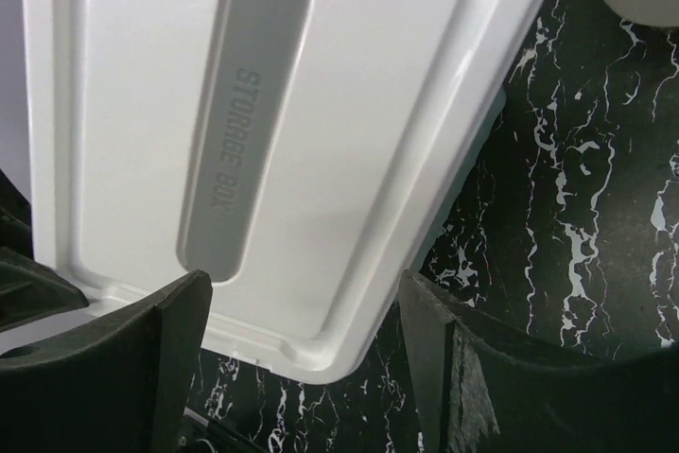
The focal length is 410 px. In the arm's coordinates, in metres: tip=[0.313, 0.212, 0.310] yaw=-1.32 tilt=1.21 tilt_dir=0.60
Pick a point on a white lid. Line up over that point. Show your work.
White lid: pixel (254, 126)
Spot straight below the gripper: (531, 298)
Offset right in the picture ≈ -0.038 m
Offset up in the picture ≈ 0.075 m
Picture right, in the arm's axes = (cos(yaw), sin(yaw)) = (cos(-1.32), sin(-1.32)) = (0.248, -0.969)
Picture up, in the arm's axes = (-sin(yaw), cos(yaw)) = (0.969, 0.248)
Move = offset right × picture right + offset up × picture up = -0.038 × (0.248, -0.969) + 0.075 × (0.969, 0.248) = (0.063, 0.055) m
New position = tip + move = (0.313, 0.212) + (0.063, 0.055) = (0.376, 0.267) m
Length of the move = √(0.063² + 0.055²) = 0.084 m
Lined up to begin with (within 0.02 m)? 0.084 ≥ 0.02, so no
